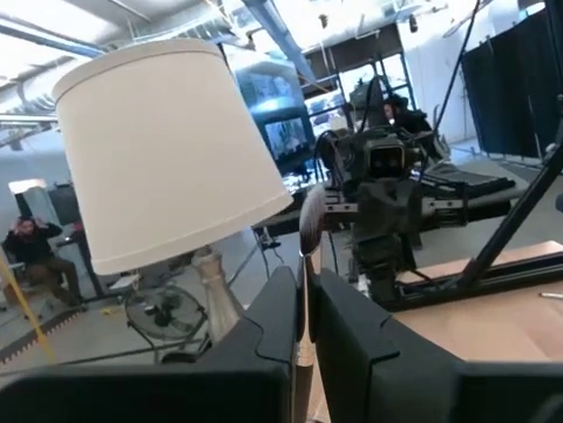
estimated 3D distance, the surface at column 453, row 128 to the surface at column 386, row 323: 565 cm
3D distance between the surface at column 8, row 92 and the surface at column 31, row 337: 287 cm
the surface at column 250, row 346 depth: 6 cm
